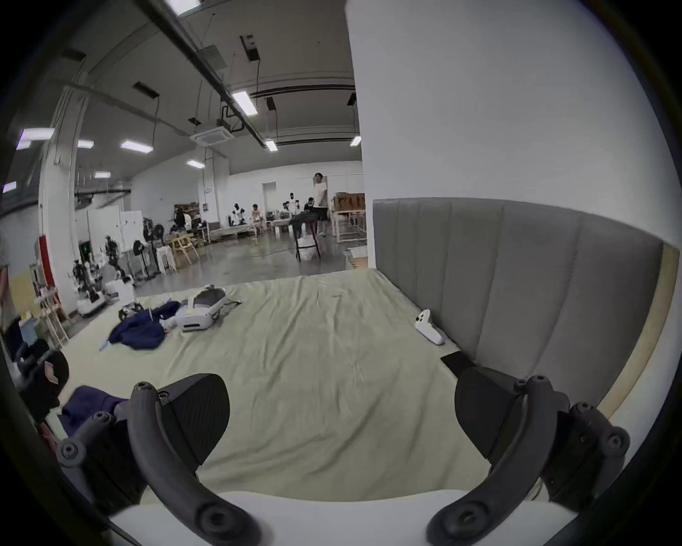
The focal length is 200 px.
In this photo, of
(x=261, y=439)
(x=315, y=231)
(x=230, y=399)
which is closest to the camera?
(x=261, y=439)

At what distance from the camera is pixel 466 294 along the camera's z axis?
0.420 metres

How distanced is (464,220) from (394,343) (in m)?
0.367

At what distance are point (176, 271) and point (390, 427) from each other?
491.1 centimetres

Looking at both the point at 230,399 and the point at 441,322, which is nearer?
the point at 230,399

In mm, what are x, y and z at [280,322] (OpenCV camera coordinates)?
(-210, 170, 664)

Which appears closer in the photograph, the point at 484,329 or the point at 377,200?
the point at 484,329

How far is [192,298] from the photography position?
0.635 m

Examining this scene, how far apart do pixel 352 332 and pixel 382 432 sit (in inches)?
12.91

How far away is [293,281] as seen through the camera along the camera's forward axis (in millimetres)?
1040

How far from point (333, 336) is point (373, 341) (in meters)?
0.117

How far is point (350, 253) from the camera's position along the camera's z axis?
3.386 metres

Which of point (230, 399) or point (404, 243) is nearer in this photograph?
point (230, 399)

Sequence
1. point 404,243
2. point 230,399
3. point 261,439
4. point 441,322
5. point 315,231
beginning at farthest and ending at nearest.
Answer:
point 315,231, point 404,243, point 441,322, point 230,399, point 261,439

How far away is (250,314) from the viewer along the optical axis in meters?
0.727

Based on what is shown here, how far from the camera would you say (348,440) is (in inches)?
10.85

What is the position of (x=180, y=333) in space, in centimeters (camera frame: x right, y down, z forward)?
(-60.4, 22.8, 58.6)

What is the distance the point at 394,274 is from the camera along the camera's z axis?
0.867 m

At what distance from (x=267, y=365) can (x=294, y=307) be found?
0.315 meters

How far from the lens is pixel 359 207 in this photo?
429.4 cm

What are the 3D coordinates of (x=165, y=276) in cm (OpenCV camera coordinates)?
(-368.0, 5.7, 319.0)

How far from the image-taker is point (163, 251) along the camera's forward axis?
330.3 cm

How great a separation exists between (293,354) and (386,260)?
62.4cm
